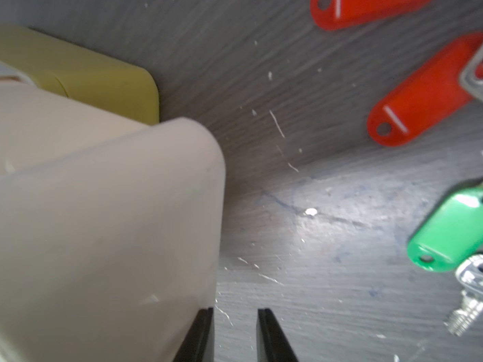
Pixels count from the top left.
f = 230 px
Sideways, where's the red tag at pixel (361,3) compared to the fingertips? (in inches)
1.9 in to the right
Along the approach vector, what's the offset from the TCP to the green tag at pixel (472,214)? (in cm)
2.5 cm
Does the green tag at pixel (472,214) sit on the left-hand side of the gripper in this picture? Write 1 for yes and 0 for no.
0
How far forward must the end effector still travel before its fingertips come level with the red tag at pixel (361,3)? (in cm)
5.3 cm
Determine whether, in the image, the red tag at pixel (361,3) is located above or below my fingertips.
above
